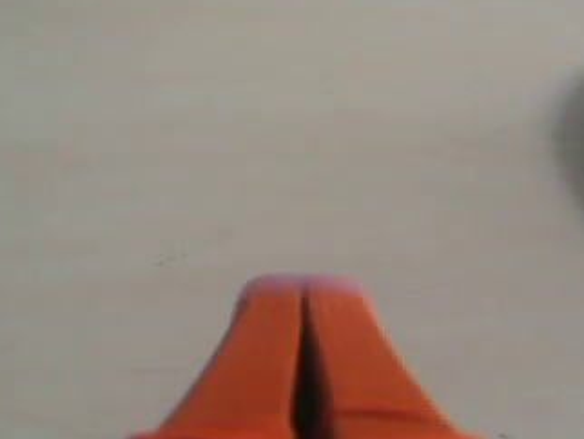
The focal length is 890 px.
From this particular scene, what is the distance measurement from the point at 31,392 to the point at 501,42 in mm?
334

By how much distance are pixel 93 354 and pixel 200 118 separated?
0.503 feet

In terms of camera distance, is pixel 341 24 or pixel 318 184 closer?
pixel 318 184

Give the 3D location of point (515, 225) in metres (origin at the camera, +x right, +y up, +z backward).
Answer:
(0.099, -0.003, -0.399)

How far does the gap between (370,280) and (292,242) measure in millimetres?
38

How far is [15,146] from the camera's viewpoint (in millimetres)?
432

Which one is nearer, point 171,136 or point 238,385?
point 238,385

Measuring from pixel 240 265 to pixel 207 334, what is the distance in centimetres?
3.8

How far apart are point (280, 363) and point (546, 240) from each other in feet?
1.040

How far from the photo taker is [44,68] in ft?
1.592

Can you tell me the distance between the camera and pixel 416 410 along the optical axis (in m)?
0.089

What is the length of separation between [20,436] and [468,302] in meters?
0.174

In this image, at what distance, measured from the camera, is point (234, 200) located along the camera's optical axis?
406mm

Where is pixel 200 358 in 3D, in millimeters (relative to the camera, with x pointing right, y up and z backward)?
(-34, -51, -340)

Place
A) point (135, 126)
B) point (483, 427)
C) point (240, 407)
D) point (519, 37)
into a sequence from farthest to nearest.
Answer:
point (519, 37), point (135, 126), point (483, 427), point (240, 407)

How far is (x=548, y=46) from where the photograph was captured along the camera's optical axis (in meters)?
0.520

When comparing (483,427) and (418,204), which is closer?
(483,427)

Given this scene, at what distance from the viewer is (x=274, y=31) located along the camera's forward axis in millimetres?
524

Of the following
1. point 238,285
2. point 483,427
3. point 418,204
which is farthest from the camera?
point 418,204

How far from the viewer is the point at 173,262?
0.376 m

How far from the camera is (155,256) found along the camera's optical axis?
0.378 m

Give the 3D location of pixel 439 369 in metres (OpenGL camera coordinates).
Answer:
(0.055, -0.055, -0.339)

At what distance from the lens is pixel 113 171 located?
0.420 metres
